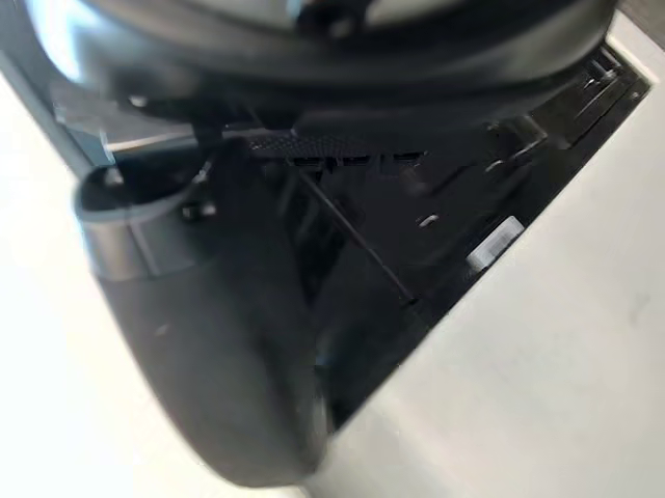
What's the camera's distance to the spot at pixel <240, 151>? Answer: 5.4 cm
In terms of distance to the camera, which is greater: the spot at pixel <501, 60> or the spot at pixel <317, 447>? Answer: the spot at pixel <317, 447>
Say the depth of the spot at pixel <38, 97>. Answer: 16.8 cm
